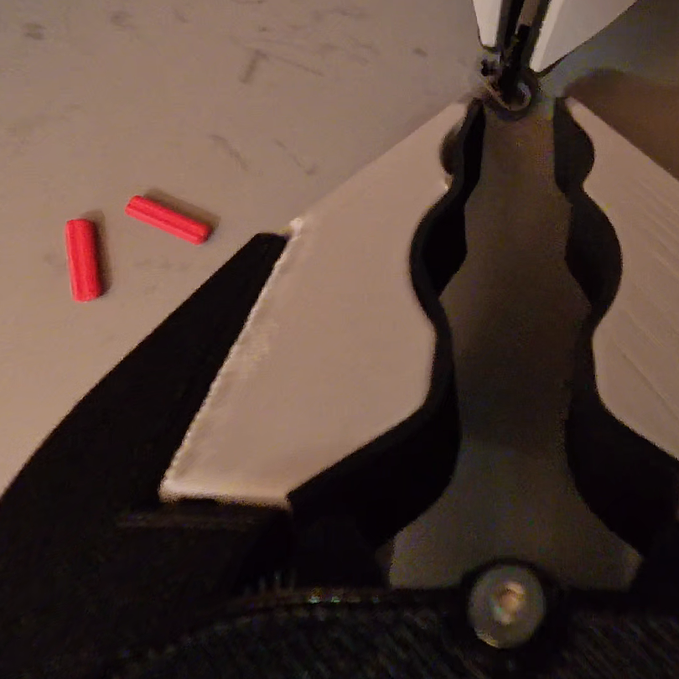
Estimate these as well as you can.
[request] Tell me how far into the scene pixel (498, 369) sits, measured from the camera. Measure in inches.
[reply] roughly 5.7 inches
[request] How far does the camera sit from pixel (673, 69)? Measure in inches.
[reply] roughly 5.5 inches
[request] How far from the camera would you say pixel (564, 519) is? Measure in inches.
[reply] roughly 5.7 inches
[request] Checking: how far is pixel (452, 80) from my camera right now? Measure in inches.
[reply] roughly 5.7 inches
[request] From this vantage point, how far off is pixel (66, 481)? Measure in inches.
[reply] roughly 3.1 inches
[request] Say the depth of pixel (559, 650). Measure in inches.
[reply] roughly 2.1 inches
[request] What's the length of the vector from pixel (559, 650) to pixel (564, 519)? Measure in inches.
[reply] roughly 3.8 inches
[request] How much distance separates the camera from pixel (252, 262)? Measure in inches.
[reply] roughly 3.8 inches
